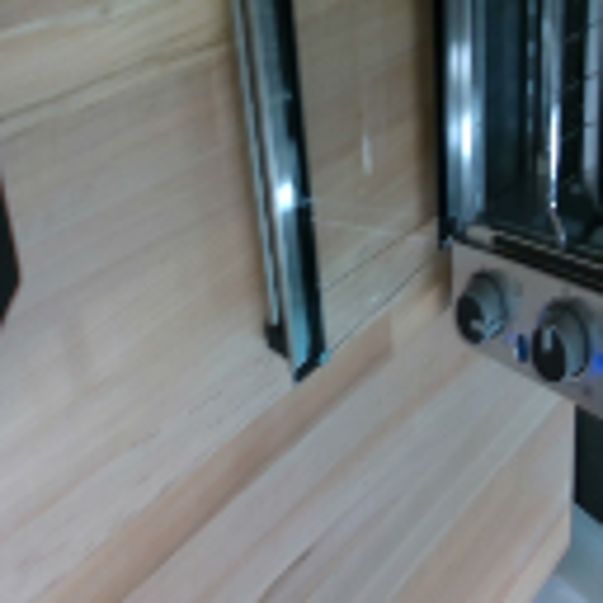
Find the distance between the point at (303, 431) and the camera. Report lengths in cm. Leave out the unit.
44.7
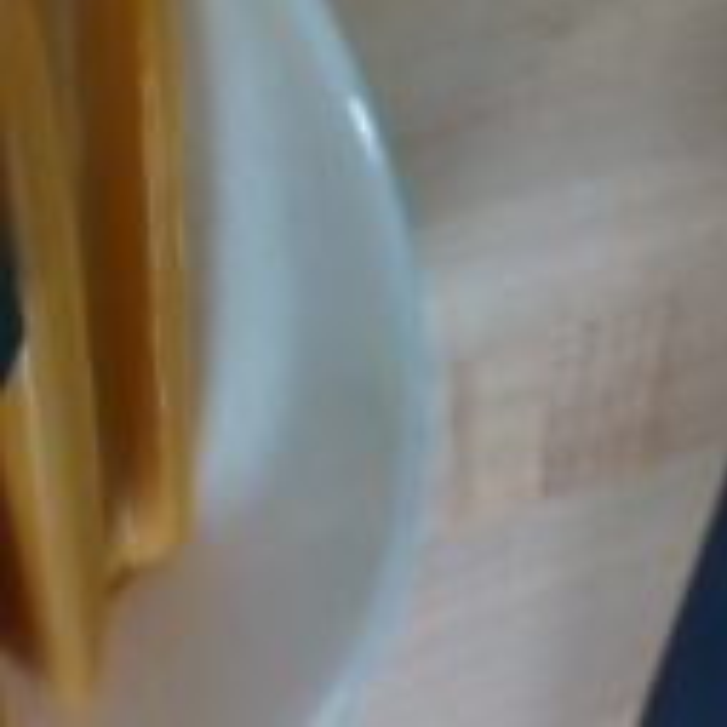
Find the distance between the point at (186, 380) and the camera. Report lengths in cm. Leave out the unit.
13.7
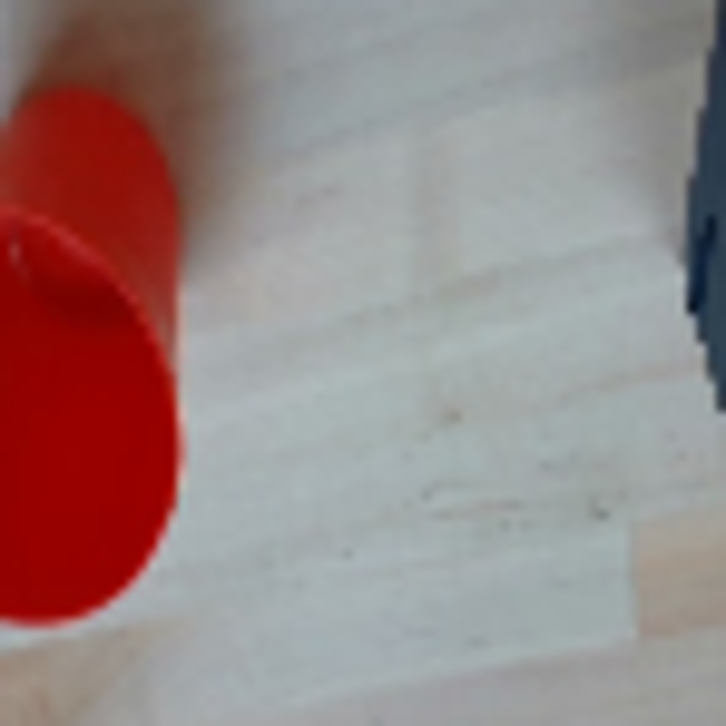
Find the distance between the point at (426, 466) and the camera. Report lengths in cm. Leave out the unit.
34.7
